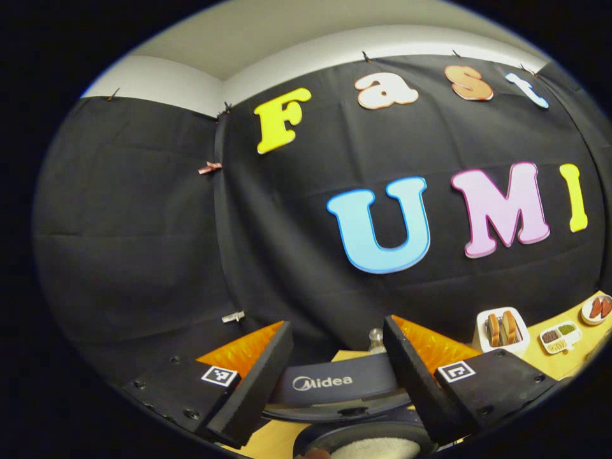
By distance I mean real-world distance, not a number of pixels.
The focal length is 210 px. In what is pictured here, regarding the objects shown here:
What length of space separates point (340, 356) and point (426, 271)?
472 millimetres

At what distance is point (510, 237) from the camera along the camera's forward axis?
39.1 centimetres

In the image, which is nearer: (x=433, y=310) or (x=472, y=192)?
(x=472, y=192)

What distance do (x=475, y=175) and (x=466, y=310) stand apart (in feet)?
1.638

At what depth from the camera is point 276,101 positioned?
0.820 metres

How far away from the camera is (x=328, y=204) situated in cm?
69.6

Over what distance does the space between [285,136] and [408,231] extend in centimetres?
64.5

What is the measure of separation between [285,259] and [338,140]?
1.746 ft

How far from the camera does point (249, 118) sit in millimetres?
913

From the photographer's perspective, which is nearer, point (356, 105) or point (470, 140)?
point (470, 140)

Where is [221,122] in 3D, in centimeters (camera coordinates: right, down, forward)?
(-53.1, -71.3, 98.6)

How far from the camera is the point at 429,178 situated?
1.740ft

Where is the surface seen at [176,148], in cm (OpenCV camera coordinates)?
(-62.3, -42.4, 74.1)

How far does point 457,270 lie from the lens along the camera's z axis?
0.485m

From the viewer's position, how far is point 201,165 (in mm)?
861

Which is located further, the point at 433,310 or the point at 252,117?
the point at 252,117

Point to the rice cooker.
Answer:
(322, 382)

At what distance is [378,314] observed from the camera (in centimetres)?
59.7
